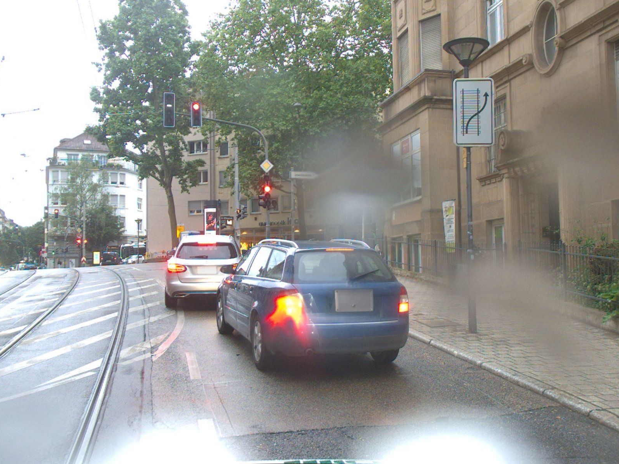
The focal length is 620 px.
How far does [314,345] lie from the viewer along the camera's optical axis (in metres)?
6.52

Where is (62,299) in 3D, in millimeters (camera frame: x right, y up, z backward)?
(-5936, -1544, -14918)

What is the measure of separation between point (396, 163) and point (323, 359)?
16.7 meters

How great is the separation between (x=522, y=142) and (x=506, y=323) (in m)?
6.85

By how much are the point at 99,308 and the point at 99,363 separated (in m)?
5.81

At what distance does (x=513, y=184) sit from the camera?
15700 mm

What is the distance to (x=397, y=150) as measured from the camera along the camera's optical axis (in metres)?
22.7

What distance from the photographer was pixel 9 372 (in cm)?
704

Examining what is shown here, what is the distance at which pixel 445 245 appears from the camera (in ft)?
63.2

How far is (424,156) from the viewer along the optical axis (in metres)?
19.7

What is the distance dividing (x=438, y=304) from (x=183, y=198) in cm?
5504

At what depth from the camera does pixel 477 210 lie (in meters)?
18.4

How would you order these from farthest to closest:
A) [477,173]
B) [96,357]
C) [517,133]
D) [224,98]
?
[224,98], [477,173], [517,133], [96,357]

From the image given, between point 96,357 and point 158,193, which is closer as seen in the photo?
point 96,357

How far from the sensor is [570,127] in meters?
13.5

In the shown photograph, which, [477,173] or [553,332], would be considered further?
[477,173]

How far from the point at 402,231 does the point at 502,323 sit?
11473mm

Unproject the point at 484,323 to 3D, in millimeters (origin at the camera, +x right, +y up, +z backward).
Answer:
(2827, -1406, -10155)

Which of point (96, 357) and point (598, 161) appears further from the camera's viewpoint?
point (598, 161)

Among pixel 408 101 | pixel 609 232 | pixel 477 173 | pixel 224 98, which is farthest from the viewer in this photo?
pixel 224 98

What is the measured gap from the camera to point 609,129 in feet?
43.0

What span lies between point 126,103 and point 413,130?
37.7m

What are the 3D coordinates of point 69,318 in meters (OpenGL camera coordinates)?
(-4.40, -1.52, -11.40)
